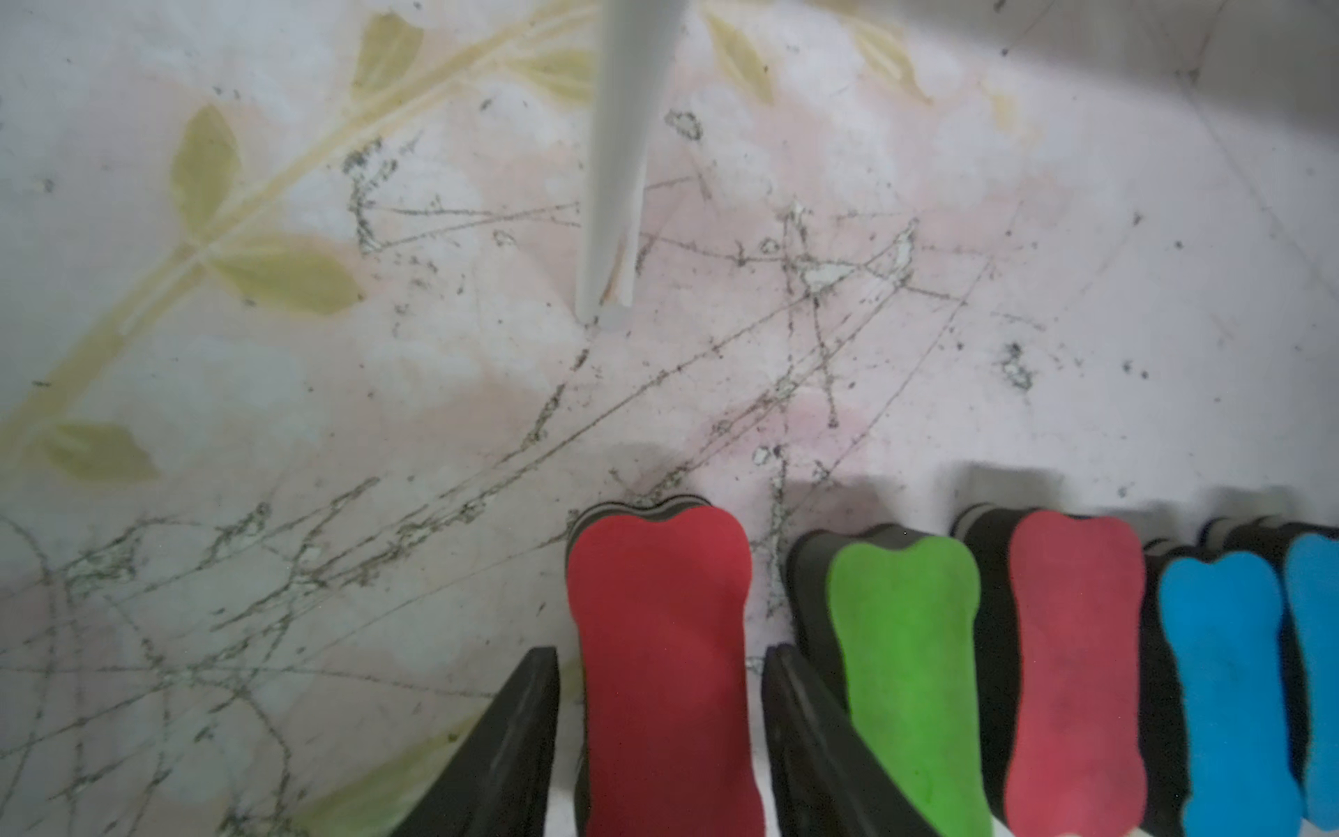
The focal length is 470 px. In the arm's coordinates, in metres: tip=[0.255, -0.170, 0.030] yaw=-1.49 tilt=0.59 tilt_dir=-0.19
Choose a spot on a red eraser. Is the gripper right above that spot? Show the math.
Red eraser: pixel (658, 582)
Where the gripper would land: (661, 673)
Gap right in the picture: about -0.002 m
Gap up in the picture: about 0.018 m
Picture right, in the arm's axes = (cos(yaw), sin(yaw)) = (cos(-1.49), sin(-1.49)) = (0.081, -0.997)
Picture up, in the arm's axes = (-sin(yaw), cos(yaw)) = (0.997, 0.081)
Move = gap right * picture right + gap up * picture up = -0.002 * (0.081, -0.997) + 0.018 * (0.997, 0.081) = (0.018, 0.003) m
Target = tip + move = (0.255, -0.170) + (0.018, 0.003) = (0.273, -0.167) m
Length of the move = sqrt(0.018^2 + 0.003^2) = 0.018 m
Lined up (within 0.02 m)? 0.018 < 0.02, so yes
